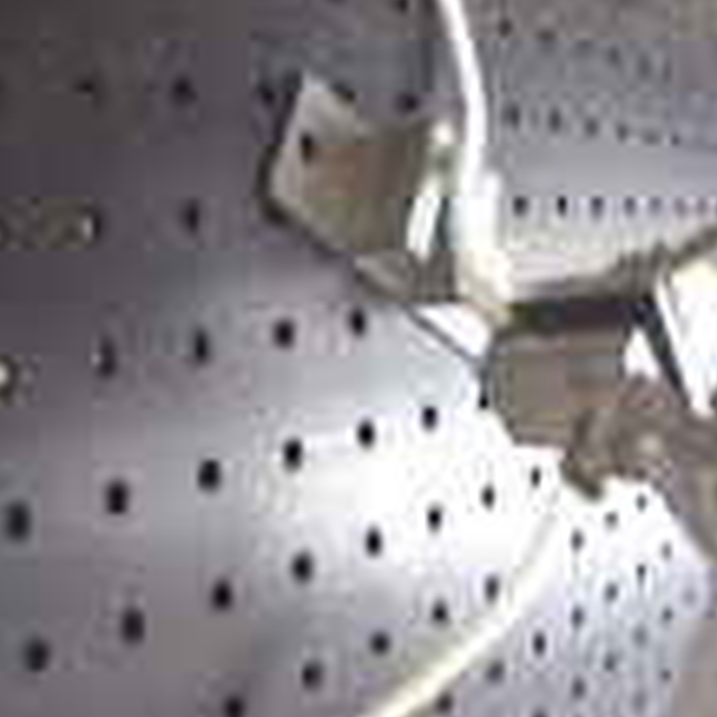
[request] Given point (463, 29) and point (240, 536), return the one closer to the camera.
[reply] point (240, 536)
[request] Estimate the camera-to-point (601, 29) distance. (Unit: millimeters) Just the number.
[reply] 266
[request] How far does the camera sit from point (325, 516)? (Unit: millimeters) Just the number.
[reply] 189
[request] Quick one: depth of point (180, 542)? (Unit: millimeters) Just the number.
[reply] 165
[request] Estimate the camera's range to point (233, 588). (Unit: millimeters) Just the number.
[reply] 174
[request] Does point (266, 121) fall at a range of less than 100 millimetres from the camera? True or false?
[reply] false
